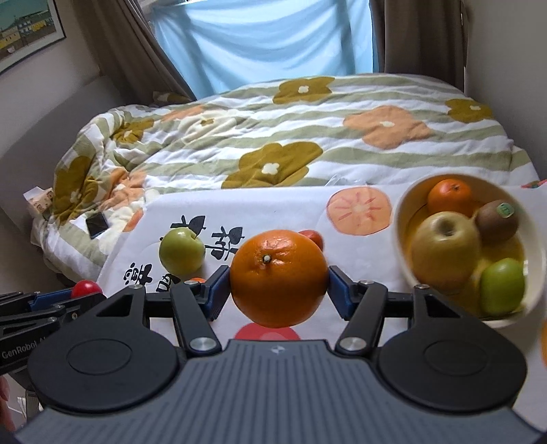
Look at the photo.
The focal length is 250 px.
Operator: Quick one: depth of the spot at pixel (76,253)? Measure in cm. A rough figure will do.
Robot: approximately 63 cm
Operator: Depth to the spot at pixel (462,175), please. Measure in cm. A rough figure will do.
Robot: approximately 26 cm
Operator: Estimate how far from the lens the spot at pixel (171,56) is. Measure in cm. A rough figure will do.
Robot: approximately 136 cm
